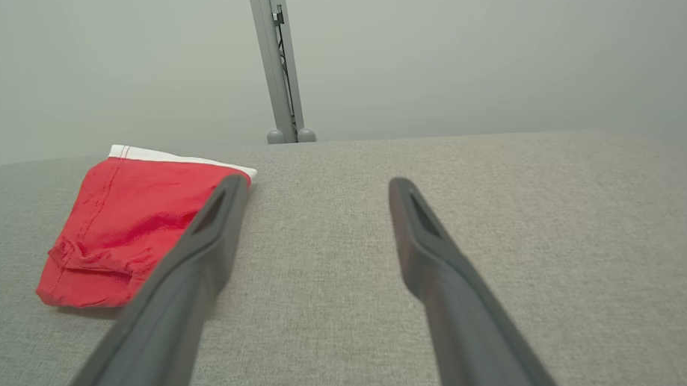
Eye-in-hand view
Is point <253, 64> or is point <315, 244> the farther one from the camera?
point <253, 64>
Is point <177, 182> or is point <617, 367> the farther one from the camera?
point <177, 182>
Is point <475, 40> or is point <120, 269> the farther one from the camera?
point <475, 40>
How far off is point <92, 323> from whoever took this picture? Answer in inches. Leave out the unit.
10.7
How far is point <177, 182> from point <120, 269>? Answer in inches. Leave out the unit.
3.9
